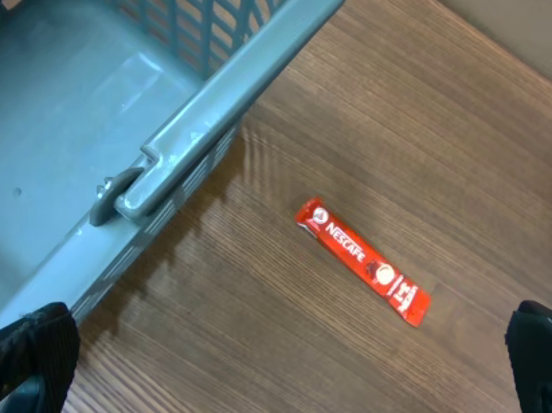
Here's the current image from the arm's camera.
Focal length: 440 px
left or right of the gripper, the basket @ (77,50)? left
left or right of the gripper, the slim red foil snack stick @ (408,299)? right
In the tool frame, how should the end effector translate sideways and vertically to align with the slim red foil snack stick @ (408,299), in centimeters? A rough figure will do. It's 11 centimeters to the right and 22 centimeters down.
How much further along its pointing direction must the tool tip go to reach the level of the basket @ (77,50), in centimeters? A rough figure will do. Looks like 35 centimeters.
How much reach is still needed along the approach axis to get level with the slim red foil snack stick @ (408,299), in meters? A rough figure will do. Around 0.25 meters to go.
